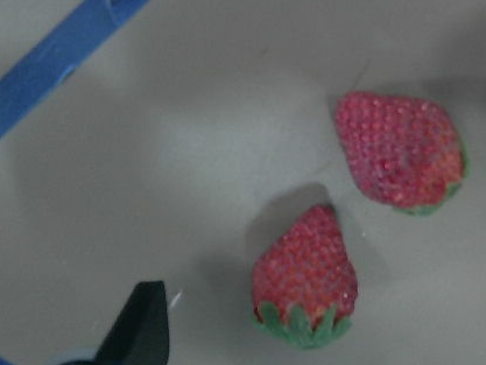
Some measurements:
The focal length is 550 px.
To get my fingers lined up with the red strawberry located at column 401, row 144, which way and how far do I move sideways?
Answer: Right: 17 millimetres.
